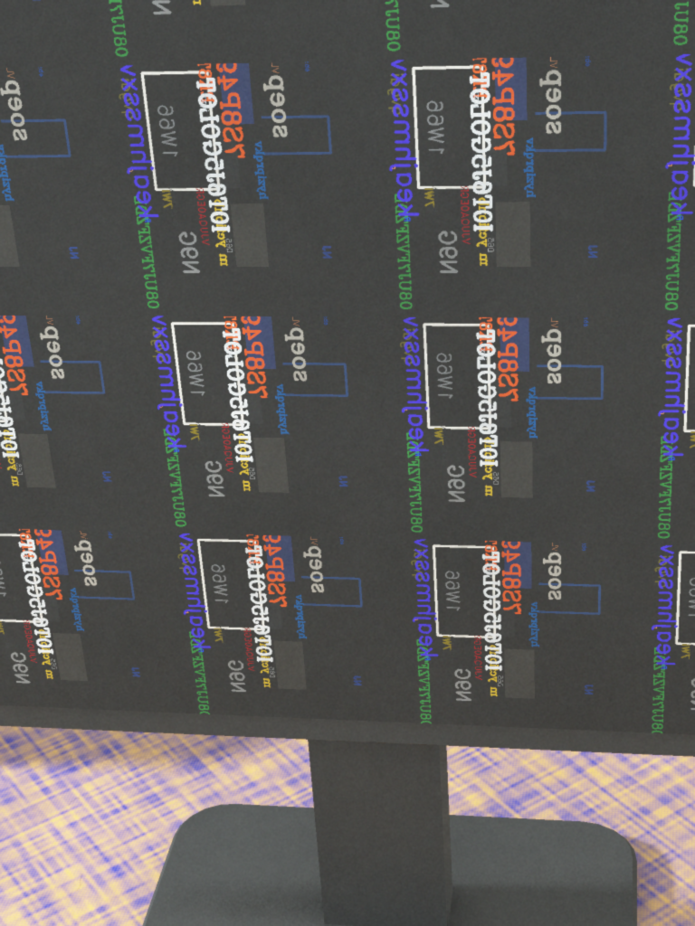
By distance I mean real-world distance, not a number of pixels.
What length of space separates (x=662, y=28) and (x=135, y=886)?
0.47 m

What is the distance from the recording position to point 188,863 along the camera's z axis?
31.31 inches

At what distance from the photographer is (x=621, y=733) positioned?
66.9cm

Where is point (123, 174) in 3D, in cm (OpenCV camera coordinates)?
(-7.7, -10.0, 58.4)

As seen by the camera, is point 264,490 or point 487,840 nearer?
point 264,490

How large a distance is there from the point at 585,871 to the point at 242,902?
0.16m

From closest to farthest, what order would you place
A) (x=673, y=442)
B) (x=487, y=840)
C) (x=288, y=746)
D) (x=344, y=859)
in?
1. (x=673, y=442)
2. (x=344, y=859)
3. (x=487, y=840)
4. (x=288, y=746)

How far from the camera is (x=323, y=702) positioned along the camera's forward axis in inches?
26.86

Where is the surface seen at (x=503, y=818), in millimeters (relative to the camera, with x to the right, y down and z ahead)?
(75, 170, 809)

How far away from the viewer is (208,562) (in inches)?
25.88

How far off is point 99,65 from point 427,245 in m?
0.13

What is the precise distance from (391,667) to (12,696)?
6.37 inches

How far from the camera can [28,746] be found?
35.32 inches

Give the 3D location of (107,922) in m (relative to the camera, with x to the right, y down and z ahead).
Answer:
(-0.110, 0.211, 0.778)

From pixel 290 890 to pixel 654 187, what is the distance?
381mm

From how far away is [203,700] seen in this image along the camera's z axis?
27.20 inches

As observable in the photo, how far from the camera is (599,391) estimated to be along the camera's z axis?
23.52 inches

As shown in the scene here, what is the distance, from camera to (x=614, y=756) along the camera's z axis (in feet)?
2.82

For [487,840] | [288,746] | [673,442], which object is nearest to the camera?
[673,442]

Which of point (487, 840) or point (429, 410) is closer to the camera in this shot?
point (429, 410)

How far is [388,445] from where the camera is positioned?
0.62m

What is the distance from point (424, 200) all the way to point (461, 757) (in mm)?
381

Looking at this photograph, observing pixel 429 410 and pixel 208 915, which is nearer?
pixel 429 410
